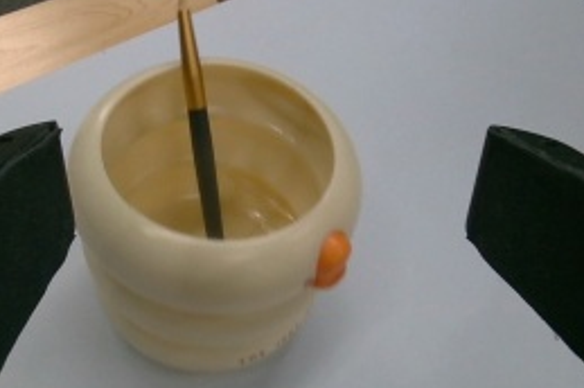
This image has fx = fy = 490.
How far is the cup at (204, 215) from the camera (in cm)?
16.2
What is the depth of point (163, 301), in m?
0.154
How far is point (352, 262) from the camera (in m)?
0.258
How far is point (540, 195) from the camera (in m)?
0.081
